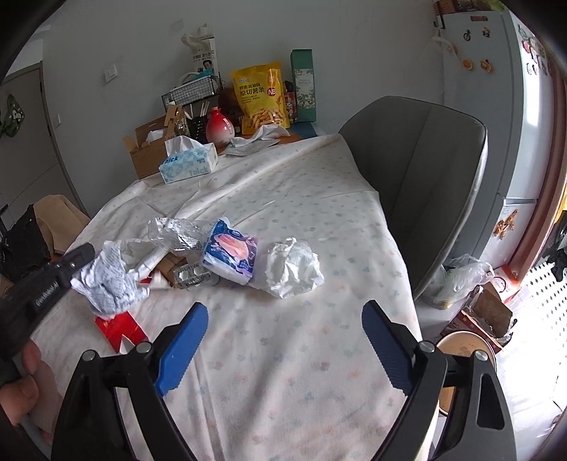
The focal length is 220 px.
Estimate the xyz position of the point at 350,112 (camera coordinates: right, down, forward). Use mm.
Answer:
(328, -640, 893)

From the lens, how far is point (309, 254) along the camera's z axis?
21.4 cm

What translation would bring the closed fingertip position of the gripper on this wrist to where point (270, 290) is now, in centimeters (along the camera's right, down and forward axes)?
(-1.3, 0.9, 7.8)

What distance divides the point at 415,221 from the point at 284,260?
1.233ft

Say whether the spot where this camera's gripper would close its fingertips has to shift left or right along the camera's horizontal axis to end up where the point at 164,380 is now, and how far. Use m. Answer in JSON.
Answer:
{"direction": "left", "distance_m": 0.044}

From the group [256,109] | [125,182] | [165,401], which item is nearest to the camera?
[165,401]

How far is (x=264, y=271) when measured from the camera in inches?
8.48

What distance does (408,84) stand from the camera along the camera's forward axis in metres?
0.738

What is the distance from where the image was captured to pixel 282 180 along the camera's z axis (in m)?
0.410

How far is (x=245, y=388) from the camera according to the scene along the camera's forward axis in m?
0.146

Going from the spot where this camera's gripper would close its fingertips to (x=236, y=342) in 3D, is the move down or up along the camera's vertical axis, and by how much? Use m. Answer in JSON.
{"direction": "down", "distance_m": 0.053}

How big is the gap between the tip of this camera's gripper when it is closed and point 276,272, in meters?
0.083

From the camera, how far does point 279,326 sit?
18.7cm

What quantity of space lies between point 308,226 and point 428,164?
0.346m

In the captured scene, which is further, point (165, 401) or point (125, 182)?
point (125, 182)

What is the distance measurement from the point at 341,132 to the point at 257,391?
0.672 m

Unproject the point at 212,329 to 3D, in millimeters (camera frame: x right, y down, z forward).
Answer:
(-69, 83, 192)

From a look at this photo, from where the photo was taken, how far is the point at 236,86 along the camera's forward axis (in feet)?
2.218

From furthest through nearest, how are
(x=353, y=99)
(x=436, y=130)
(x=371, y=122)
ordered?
(x=353, y=99)
(x=371, y=122)
(x=436, y=130)

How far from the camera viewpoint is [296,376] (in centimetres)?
15.0

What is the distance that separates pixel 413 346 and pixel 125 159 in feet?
5.015

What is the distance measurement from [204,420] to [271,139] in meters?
0.732

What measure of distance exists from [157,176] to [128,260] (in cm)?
39.7

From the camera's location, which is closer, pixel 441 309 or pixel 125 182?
pixel 441 309

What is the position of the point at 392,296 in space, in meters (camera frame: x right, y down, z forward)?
(0.108, 0.052, 0.192)

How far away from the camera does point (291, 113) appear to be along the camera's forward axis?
806mm
